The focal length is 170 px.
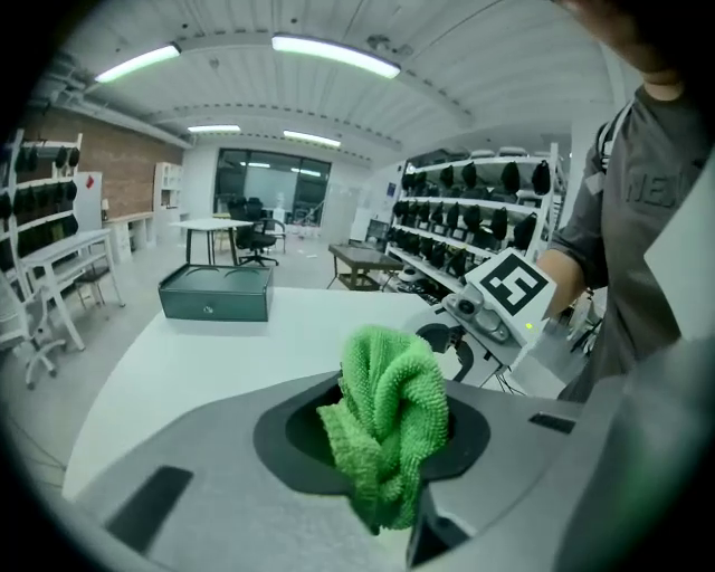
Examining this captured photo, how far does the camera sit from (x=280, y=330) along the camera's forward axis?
326mm

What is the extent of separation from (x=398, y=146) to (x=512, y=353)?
4416 millimetres

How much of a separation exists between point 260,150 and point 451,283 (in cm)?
583.3

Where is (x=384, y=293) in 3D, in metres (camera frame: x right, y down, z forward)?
(0.074, 0.027, 0.622)

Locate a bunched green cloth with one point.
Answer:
(385,430)

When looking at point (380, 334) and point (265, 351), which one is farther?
point (265, 351)

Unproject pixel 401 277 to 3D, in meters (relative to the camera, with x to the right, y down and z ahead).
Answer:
(0.520, -0.120, 2.373)

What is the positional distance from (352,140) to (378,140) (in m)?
0.696

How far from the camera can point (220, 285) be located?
0.293 m

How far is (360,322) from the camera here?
1.382 ft

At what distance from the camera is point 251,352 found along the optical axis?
0.253 meters

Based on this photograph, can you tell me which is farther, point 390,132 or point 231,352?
point 390,132

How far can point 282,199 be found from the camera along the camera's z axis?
4.411 meters

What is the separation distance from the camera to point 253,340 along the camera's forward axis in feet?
0.915

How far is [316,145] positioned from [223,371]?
5.771m

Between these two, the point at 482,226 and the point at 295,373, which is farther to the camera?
the point at 482,226

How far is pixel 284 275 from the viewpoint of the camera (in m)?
2.505

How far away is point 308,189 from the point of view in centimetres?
453.0
